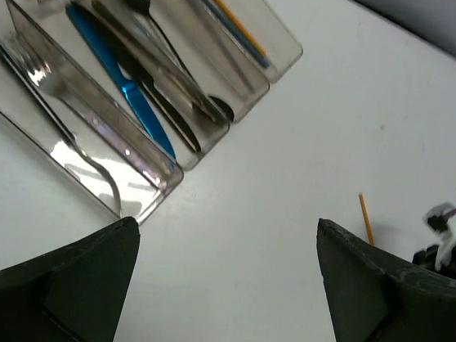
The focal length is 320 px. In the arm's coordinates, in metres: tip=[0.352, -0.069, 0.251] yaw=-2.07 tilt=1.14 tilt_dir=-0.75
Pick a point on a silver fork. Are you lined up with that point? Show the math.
Silver fork: at (45, 77)
Going straight down, the gripper lands at: (135, 239)
Offset right in the picture ~ -0.104 m
Offset up in the picture ~ 0.165 m
Picture right, in the arm's axes = (cos(yaw), sin(yaw)) = (cos(-2.07), sin(-2.07)) = (-0.479, -0.878)
Picture up, in the arm's axes = (-sin(yaw), cos(yaw)) = (0.878, -0.479)
Move = offset right * picture right + offset up * picture up = -0.104 * (-0.479, -0.878) + 0.165 * (0.878, -0.479) = (0.195, 0.012) m
Target = tip + move = (0.352, -0.069) + (0.195, 0.012) = (0.547, -0.057) m
Distance to move = sqrt(0.195**2 + 0.012**2) = 0.195 m
Lined up (within 0.02 m)? 0.195 >= 0.02, so no
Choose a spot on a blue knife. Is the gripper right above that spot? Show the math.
Blue knife: at (128, 87)
Going straight down, the gripper lands at: (135, 239)
Offset right in the picture ~ -0.020 m
Offset up in the picture ~ 0.172 m
Picture right, in the arm's axes = (cos(yaw), sin(yaw)) = (cos(-2.07), sin(-2.07)) = (-0.479, -0.878)
Picture up, in the arm's axes = (-sin(yaw), cos(yaw)) = (0.878, -0.479)
Move = offset right * picture right + offset up * picture up = -0.020 * (-0.479, -0.878) + 0.172 * (0.878, -0.479) = (0.161, -0.065) m
Target = tip + move = (0.352, -0.069) + (0.161, -0.065) = (0.513, -0.134) m
Distance to move = sqrt(0.161**2 + (-0.065)**2) = 0.174 m
Lined up (within 0.02 m)? 0.174 >= 0.02, so no
